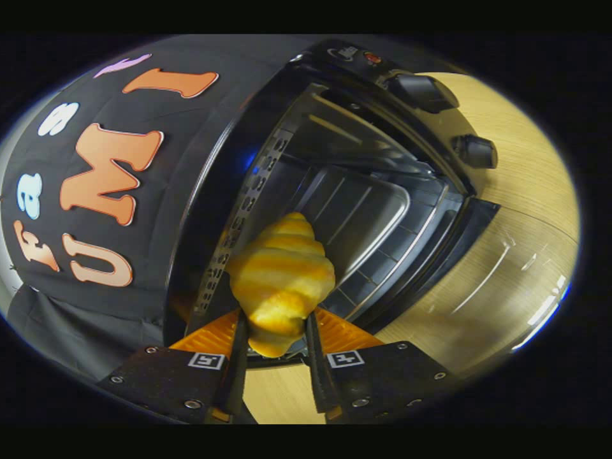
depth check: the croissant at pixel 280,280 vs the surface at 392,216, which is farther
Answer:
The surface at 392,216 is further.
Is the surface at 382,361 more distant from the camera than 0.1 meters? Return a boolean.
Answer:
false
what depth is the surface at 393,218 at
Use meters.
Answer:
Approximately 0.13 meters.
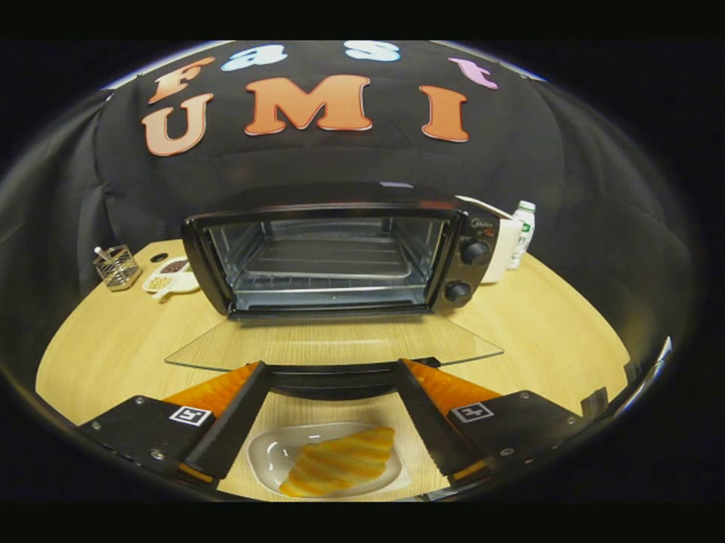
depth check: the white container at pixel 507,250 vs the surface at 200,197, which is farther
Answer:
The surface at 200,197 is further.
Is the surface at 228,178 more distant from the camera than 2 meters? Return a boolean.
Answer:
false
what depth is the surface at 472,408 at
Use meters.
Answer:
Approximately 0.08 meters.
